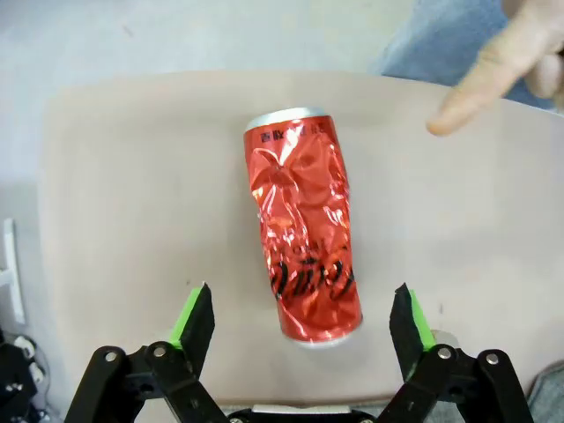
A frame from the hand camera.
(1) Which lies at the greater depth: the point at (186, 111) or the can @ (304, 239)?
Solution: the point at (186, 111)
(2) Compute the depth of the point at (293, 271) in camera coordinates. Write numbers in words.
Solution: seventeen centimetres
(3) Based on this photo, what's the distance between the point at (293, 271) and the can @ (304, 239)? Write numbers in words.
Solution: two centimetres
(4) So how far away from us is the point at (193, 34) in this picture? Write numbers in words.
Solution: one hundred five centimetres
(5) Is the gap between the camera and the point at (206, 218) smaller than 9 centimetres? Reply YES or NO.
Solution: NO
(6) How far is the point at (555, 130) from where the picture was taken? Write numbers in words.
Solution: twenty-one centimetres
